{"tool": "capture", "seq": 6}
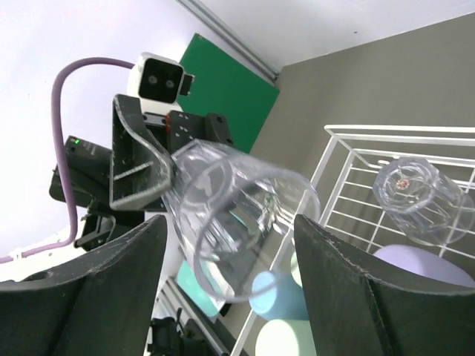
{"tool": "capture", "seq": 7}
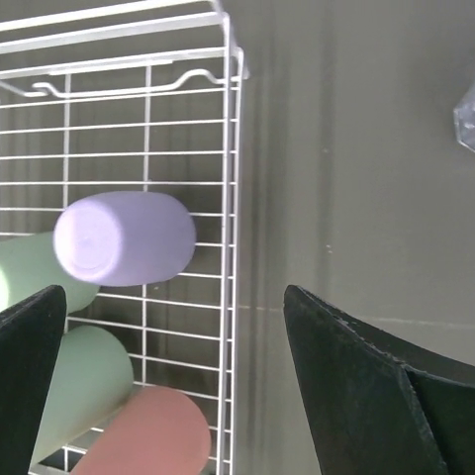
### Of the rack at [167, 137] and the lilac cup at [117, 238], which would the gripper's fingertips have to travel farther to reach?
The rack

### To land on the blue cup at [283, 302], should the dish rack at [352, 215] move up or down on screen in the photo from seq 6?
Down

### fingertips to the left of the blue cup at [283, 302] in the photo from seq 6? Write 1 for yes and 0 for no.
1

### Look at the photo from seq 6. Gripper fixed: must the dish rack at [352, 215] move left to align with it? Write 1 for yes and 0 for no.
1

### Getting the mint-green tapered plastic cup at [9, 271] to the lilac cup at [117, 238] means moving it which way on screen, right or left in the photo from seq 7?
Right

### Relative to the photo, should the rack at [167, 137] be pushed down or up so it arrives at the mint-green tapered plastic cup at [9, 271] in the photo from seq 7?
Down

